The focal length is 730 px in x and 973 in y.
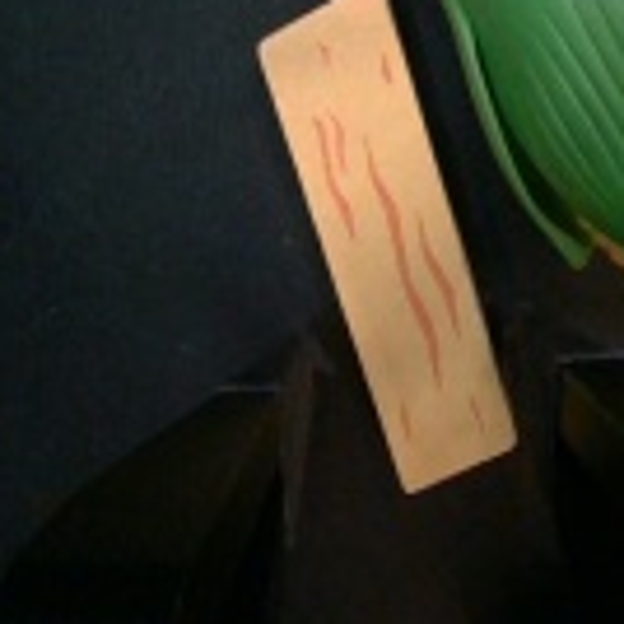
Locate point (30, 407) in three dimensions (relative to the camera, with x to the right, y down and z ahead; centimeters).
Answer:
(-6.6, 1.6, 18.0)

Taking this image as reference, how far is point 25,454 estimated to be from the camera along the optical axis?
0.184 meters

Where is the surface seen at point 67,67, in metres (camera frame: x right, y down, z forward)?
(-0.051, -0.039, 0.158)

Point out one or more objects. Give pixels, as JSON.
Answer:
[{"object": "block", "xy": [388, 235]}]

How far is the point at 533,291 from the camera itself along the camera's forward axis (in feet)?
0.494

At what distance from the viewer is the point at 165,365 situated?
6.73 inches

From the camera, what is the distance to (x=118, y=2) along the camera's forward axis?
15.2 cm

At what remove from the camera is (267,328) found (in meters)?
0.164

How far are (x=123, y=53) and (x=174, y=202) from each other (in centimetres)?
2.6

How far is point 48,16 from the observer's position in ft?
0.511

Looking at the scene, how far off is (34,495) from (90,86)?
77 millimetres

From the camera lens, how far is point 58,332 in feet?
0.571

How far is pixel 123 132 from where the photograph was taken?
0.522 feet

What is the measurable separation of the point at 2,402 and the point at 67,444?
1.7 cm
